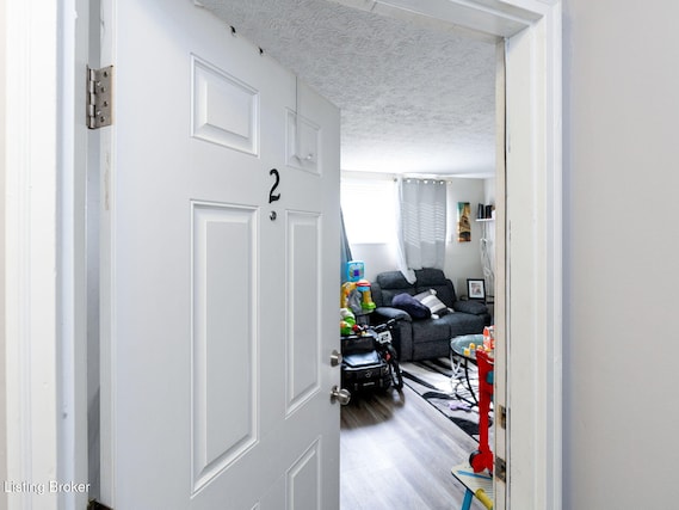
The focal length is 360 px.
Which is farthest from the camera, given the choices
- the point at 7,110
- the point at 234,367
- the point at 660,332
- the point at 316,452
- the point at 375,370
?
the point at 375,370

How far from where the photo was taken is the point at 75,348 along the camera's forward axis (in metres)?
0.53

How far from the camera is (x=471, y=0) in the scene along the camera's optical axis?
2.30ft

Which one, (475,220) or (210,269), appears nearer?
(210,269)

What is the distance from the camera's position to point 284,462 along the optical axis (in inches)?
40.0

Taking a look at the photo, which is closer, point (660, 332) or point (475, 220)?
point (660, 332)

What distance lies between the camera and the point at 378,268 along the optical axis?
5175 millimetres

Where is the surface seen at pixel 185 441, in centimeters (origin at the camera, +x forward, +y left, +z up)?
(70, 30, -37)

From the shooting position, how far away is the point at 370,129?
3032mm

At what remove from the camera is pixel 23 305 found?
49 cm

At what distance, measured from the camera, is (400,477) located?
7.62 ft

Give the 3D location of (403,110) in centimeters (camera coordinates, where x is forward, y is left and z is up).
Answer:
(254, -46, 103)

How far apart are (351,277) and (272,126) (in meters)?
3.63

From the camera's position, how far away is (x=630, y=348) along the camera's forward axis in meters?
0.67

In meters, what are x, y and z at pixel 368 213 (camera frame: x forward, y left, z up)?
(5.11, -0.41, 0.60)

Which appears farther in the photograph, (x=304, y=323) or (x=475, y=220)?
(x=475, y=220)

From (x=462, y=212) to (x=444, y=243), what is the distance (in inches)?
23.6

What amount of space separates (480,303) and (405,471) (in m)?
3.15

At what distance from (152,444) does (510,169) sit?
928 mm

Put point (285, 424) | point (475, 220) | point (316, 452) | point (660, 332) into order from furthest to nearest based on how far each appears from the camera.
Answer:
point (475, 220) > point (316, 452) > point (285, 424) > point (660, 332)

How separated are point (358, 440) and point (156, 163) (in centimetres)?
267

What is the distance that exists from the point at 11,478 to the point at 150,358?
222mm

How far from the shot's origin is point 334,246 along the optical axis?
53.0 inches
